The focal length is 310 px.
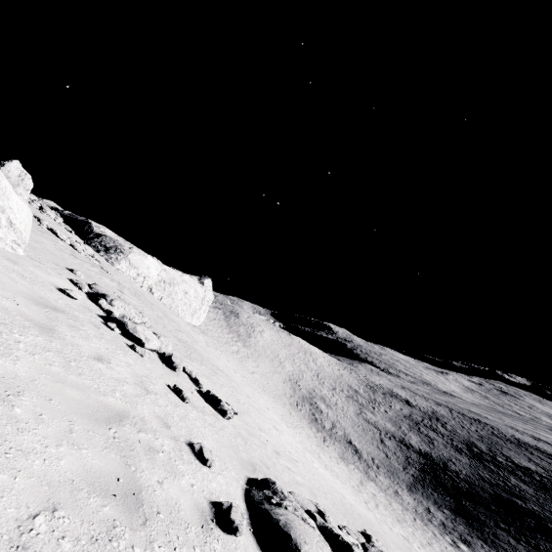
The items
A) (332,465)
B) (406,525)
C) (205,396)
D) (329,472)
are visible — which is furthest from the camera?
(332,465)

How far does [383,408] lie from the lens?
216 ft

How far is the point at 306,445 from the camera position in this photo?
105ft

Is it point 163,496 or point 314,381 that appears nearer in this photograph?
point 163,496

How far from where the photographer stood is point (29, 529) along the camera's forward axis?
238 cm

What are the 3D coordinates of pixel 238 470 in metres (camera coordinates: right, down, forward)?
(-0.80, 4.30, 6.84)

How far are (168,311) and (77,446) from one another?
3800 centimetres

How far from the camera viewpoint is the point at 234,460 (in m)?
7.25

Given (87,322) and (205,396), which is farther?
(205,396)

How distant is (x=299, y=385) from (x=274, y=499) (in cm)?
5441

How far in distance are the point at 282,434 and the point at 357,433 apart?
121 feet

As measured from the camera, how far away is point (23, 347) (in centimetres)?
489

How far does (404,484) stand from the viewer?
1586 inches

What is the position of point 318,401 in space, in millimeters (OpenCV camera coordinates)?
(7785, 22471, 55084)

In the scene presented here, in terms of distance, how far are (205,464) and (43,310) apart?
489 cm

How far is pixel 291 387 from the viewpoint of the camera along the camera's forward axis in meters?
54.9

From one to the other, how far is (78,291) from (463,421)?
296 feet

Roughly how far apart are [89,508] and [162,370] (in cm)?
726

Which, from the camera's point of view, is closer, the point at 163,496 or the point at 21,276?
the point at 163,496

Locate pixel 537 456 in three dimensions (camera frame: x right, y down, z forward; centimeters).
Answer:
(5384, 3725, 6113)

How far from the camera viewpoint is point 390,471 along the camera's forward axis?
1663 inches

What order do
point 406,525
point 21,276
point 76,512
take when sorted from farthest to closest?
point 406,525, point 21,276, point 76,512

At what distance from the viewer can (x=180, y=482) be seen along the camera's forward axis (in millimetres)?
4530
